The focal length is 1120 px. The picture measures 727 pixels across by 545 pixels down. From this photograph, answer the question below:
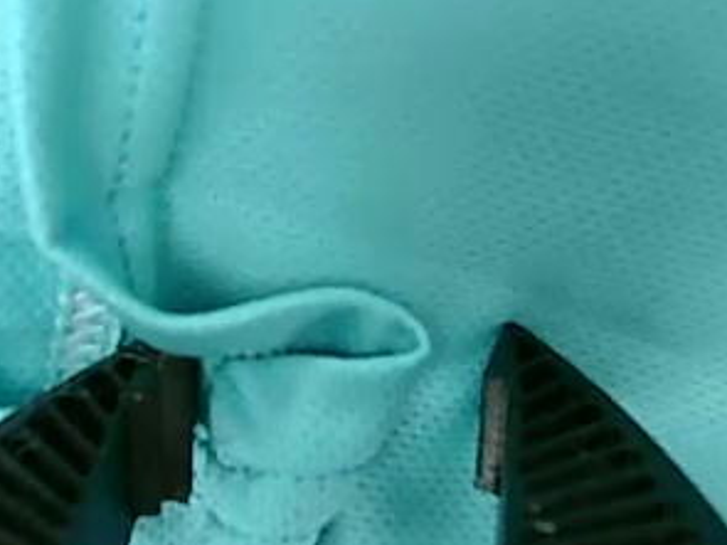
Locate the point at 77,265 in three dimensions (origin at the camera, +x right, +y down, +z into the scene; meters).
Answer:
(-0.027, -0.001, 0.106)

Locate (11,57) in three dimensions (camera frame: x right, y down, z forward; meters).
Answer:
(-0.031, -0.019, 0.094)

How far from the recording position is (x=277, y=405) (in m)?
0.119

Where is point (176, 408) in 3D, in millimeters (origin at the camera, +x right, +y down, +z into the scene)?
(-19, 14, 115)

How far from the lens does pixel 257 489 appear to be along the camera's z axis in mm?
125

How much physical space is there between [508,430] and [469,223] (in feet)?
0.067

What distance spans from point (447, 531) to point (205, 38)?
0.066 m

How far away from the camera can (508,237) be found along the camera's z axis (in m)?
0.115

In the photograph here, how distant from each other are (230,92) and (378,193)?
0.059ft

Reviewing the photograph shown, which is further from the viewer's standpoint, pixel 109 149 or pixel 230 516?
pixel 230 516

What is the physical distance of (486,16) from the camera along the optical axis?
0.101 metres

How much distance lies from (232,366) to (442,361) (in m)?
0.022

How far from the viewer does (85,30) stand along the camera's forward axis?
9.5 cm

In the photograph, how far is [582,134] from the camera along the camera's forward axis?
10.9 centimetres

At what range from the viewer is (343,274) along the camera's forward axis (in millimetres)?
115

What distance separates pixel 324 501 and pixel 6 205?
1.93 inches

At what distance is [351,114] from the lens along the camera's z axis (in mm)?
105

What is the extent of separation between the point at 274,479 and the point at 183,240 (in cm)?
3.0

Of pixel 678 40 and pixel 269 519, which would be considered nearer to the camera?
pixel 678 40

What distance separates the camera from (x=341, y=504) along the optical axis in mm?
130

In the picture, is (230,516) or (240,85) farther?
(230,516)
